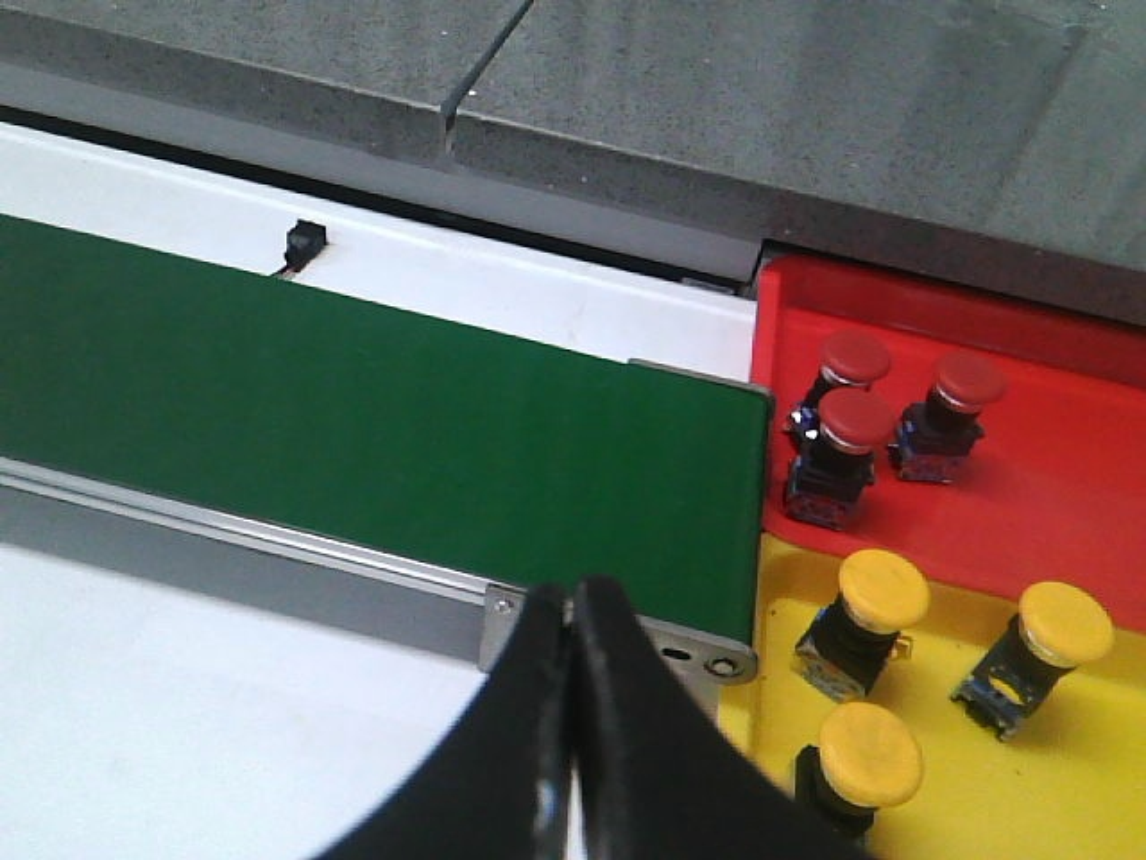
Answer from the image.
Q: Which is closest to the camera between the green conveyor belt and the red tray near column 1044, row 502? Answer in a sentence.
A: The green conveyor belt is closer.
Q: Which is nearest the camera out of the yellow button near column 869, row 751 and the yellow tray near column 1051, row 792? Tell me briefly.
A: Should be the yellow button.
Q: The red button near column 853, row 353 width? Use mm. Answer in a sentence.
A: That'd be about 37 millimeters.
